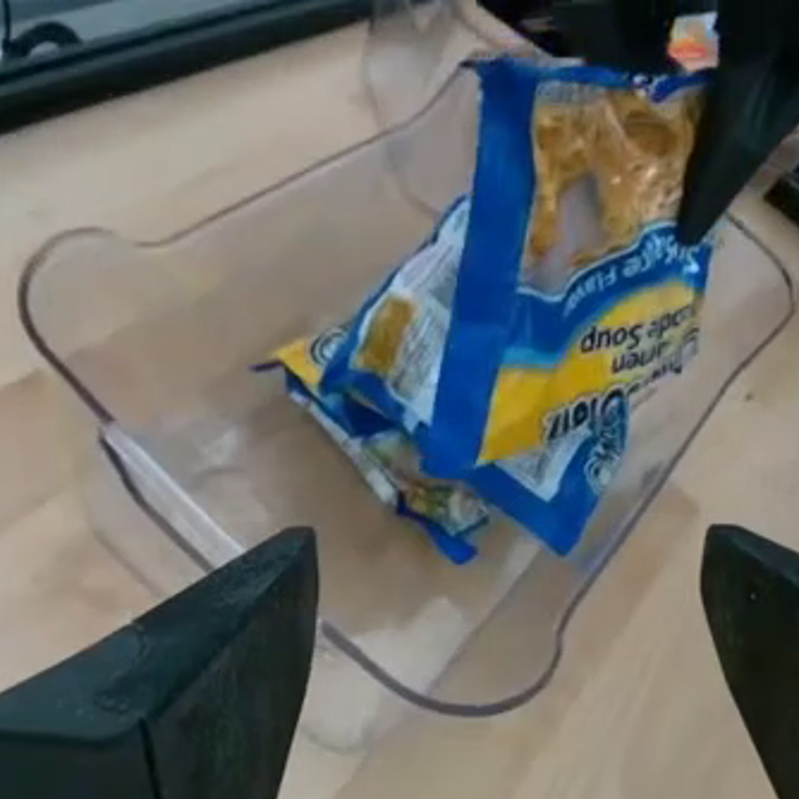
The distance from the fingertips to the blue-and-yellow Maruchan packet at column 577, row 285 is 14.0 cm.
